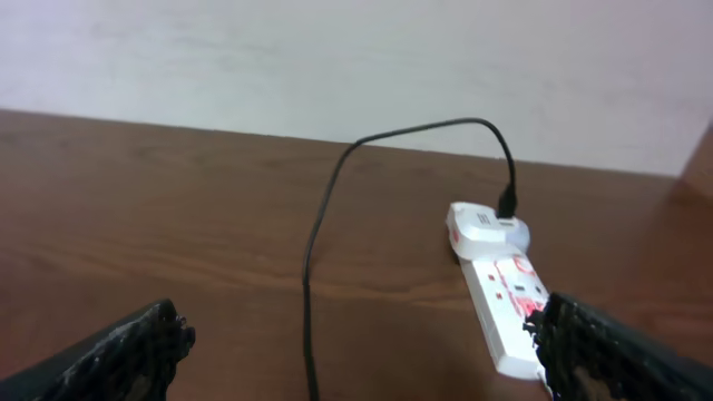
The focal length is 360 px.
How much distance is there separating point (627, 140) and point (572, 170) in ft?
0.326

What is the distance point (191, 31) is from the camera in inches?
20.76

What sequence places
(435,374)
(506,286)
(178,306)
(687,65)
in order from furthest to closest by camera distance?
1. (687,65)
2. (506,286)
3. (178,306)
4. (435,374)

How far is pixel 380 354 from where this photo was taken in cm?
27.2

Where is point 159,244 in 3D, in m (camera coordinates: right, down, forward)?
(-0.191, 0.045, 0.354)

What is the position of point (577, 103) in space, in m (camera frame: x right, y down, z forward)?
(0.352, -0.150, 0.562)

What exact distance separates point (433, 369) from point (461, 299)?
80 millimetres

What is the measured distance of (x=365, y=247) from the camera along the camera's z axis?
0.375m

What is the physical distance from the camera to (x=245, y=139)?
578 mm

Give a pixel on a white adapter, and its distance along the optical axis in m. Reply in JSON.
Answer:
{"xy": [488, 227], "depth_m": 0.340}

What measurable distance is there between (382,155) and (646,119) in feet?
1.396

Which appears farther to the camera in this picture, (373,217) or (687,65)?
(687,65)

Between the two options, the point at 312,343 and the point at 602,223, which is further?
the point at 602,223

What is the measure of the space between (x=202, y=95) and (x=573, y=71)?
0.573m

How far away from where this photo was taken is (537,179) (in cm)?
56.0

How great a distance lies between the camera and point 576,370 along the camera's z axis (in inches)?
3.11

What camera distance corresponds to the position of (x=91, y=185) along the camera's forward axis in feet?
1.421

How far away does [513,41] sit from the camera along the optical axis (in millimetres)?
519
